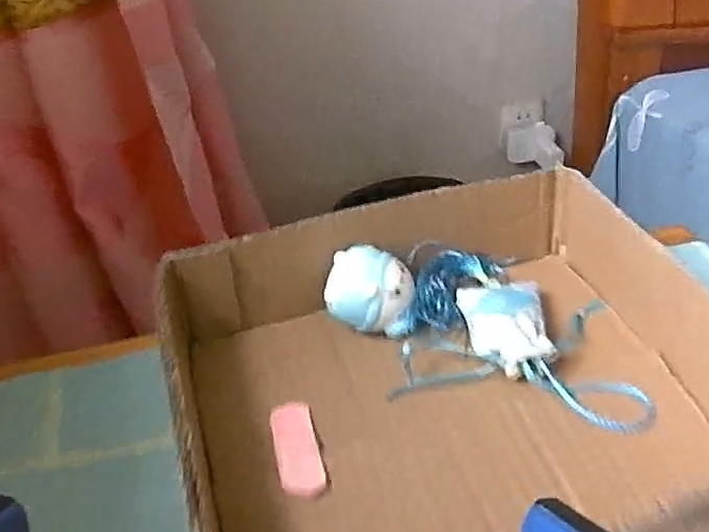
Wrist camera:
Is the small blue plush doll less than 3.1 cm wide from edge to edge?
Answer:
no
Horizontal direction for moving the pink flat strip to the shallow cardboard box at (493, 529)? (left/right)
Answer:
right
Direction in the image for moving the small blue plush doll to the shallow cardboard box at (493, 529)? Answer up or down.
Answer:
down
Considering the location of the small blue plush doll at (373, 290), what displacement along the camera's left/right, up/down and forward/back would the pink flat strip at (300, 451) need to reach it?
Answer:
3.9 cm to the right; 7.8 cm up; 4.1 cm forward
